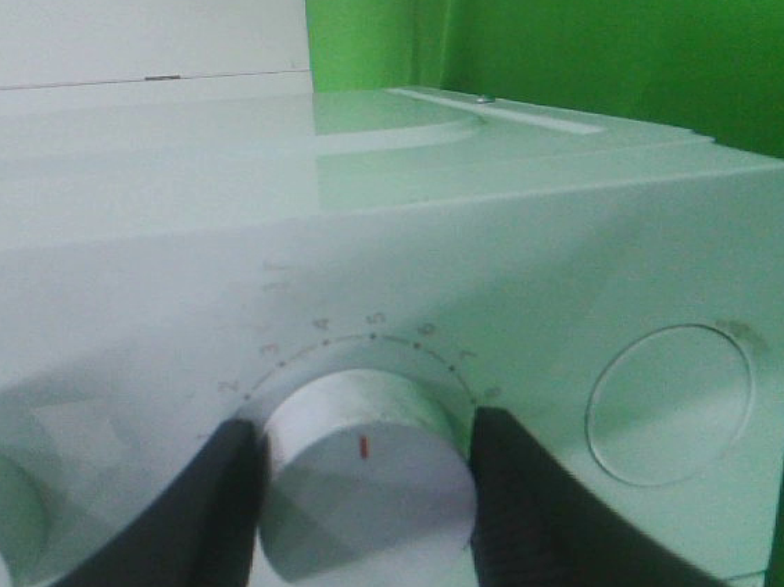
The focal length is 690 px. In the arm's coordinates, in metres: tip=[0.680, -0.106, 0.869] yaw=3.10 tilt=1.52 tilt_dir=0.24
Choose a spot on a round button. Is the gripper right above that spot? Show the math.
Round button: at (668, 407)
Going straight down, the gripper lands at: (352, 469)
Error right in the picture ≈ -0.009 m (as if seen from straight overhead; perspective puts the point's pixel right of the landing spot)
Error up in the picture ≈ 0.004 m
Picture right, in the arm's axes = (cos(yaw), sin(yaw)) = (cos(3.10), sin(3.10)) = (-0.999, 0.042)
Picture up, in the arm's axes = (-sin(yaw), cos(yaw)) = (-0.042, -0.999)
Move = error right × picture right + error up × picture up = -0.009 × (-0.999, 0.042) + 0.004 × (-0.042, -0.999) = (0.009, -0.004) m
Goal = tip + move = (0.680, -0.106) + (0.009, -0.004) = (0.689, -0.110) m
Length of the move = √(0.009² + (-0.004)²) = 0.010 m
Lined up (within 0.02 m)? 0.010 < 0.02, so yes
